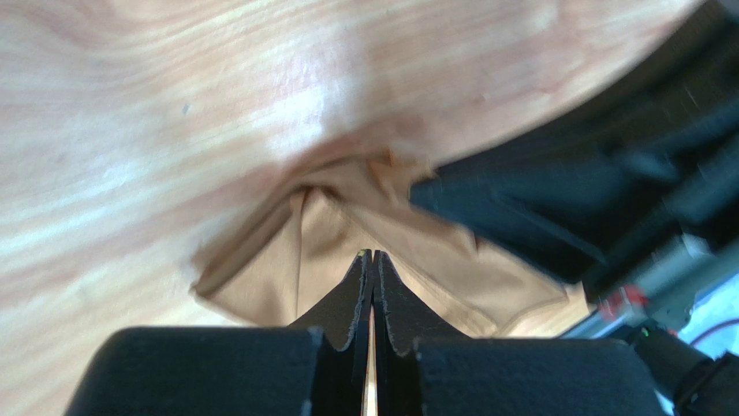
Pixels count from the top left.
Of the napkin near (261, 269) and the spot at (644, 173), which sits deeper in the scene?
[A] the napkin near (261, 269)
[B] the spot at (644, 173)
[A] the napkin near (261, 269)
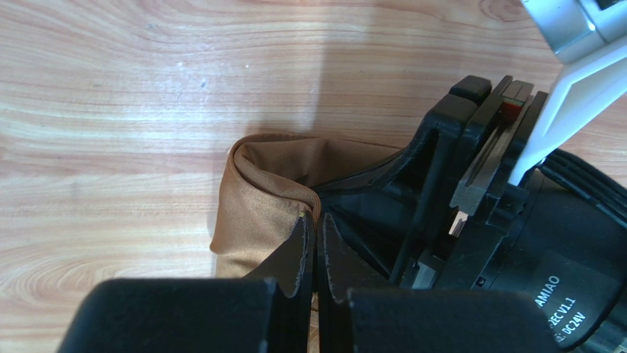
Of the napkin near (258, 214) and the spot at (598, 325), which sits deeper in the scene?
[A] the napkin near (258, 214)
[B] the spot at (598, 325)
[A] the napkin near (258, 214)
